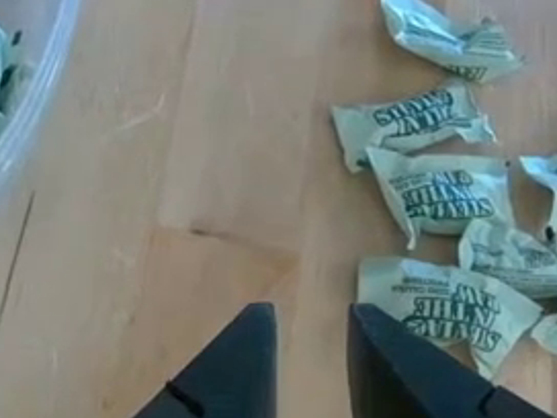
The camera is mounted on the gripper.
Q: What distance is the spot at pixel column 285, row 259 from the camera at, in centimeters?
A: Approximately 19.8 centimeters
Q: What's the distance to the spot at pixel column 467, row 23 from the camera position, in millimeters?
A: Approximately 244 millimeters
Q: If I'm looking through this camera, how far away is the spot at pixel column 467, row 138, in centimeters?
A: Approximately 22.1 centimeters
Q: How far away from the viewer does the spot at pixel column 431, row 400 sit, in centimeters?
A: Approximately 7.2 centimeters
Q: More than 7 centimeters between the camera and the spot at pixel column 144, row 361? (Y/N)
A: Y
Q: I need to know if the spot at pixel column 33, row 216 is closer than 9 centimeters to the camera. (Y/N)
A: N
